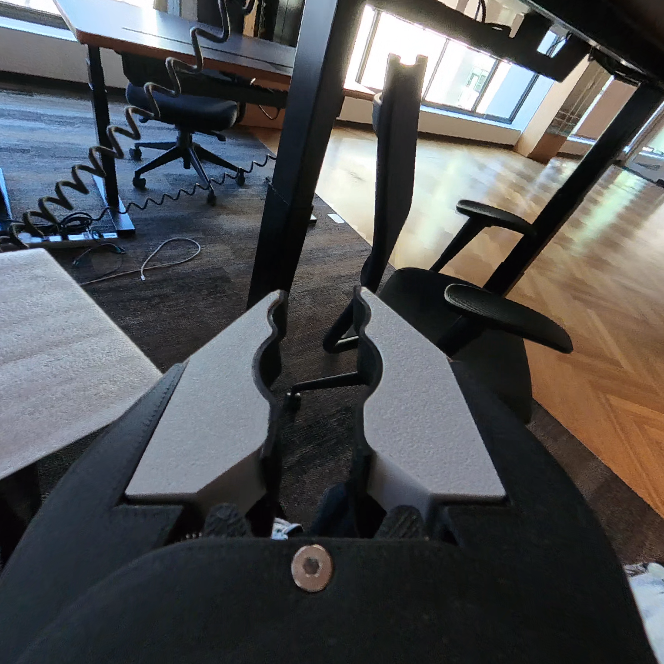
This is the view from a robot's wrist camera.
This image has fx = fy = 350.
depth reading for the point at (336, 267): 6.3 feet
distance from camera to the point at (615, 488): 4.6 feet
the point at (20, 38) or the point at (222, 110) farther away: The point at (20, 38)
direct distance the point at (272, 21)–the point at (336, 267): 8.7 feet
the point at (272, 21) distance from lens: 9.8 feet
